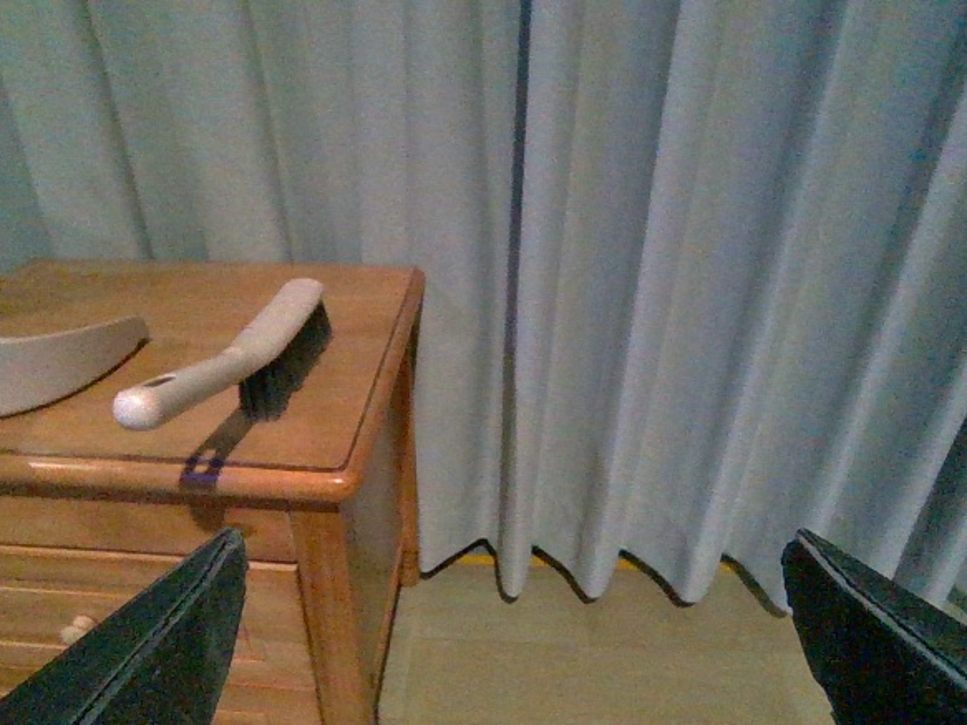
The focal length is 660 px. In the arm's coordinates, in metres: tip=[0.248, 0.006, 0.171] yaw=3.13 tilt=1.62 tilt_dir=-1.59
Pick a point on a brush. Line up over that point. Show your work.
Brush: pixel (216, 367)
Going straight down, the gripper lands: below the picture
Gap right in the picture ≈ -0.158 m
Gap up in the picture ≈ 0.295 m
Picture right, in the arm's axes = (cos(yaw), sin(yaw)) = (cos(3.13), sin(3.13)) = (-1.000, 0.012)
Picture up, in the arm's axes = (-sin(yaw), cos(yaw)) = (-0.012, -1.000)
Move = gap right × picture right + gap up × picture up = -0.158 × (-1.000, 0.012) + 0.295 × (-0.012, -1.000) = (0.154, -0.297) m
New position = tip + move = (0.248, 0.006) + (0.154, -0.297) = (0.402, -0.291) m
Distance to move = √(0.154² + (-0.297)²) = 0.335 m
Lined up before the move (within 0.02 m)? 0.335 ≥ 0.02, so no
